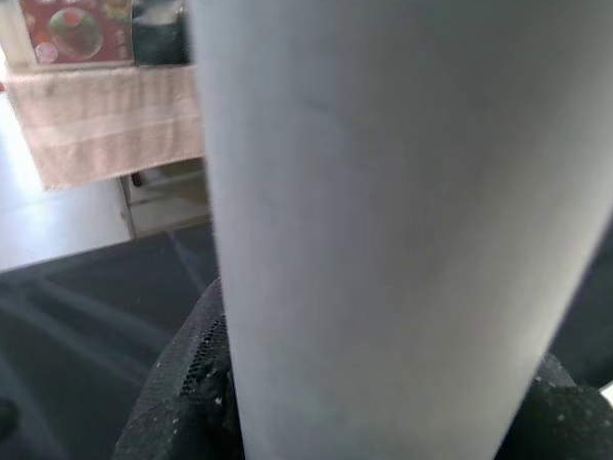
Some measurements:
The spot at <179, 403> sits 6.0 centimeters from the camera.
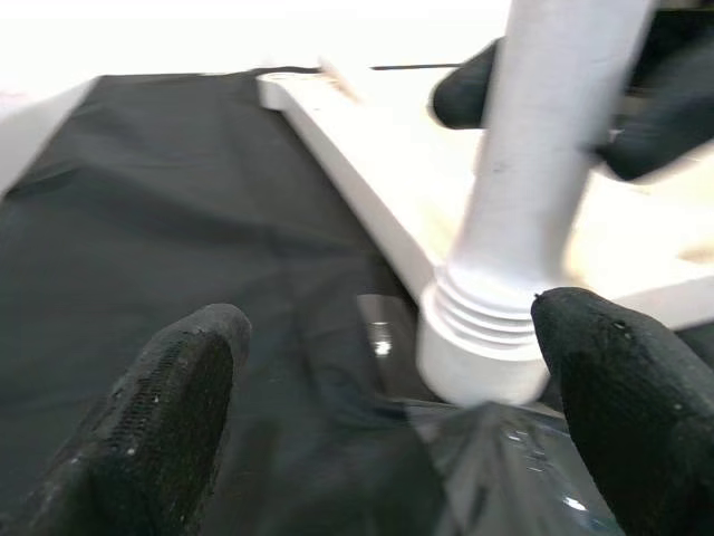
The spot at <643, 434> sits 6.8 centimeters from the camera.
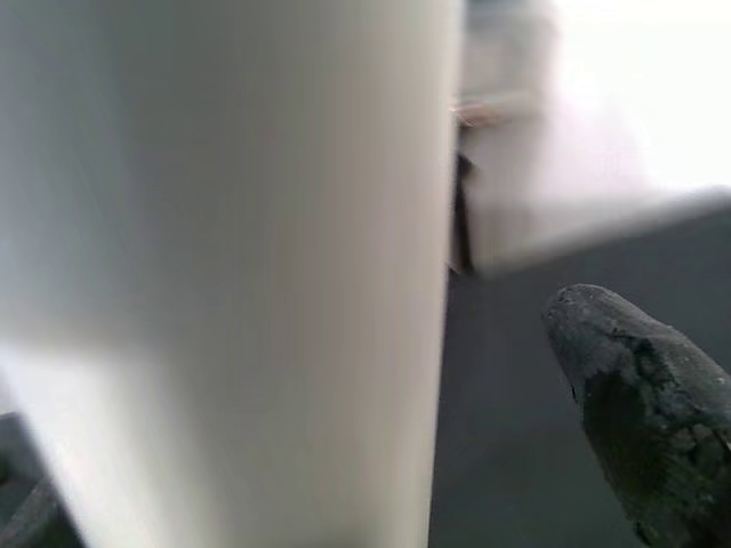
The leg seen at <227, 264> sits 4.7 centimeters from the camera.
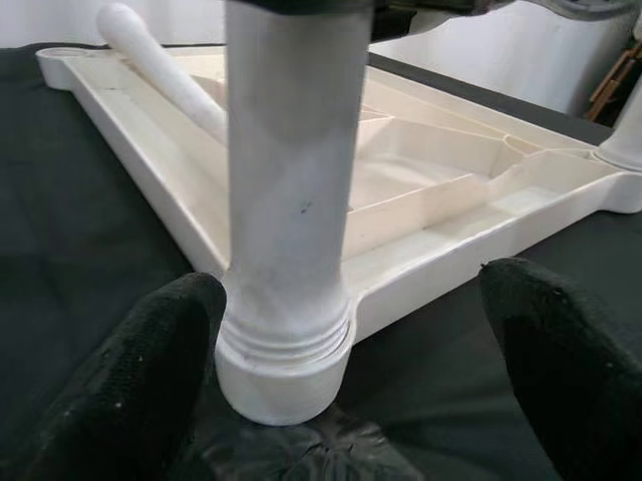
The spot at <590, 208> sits 30.7 centimeters from the camera.
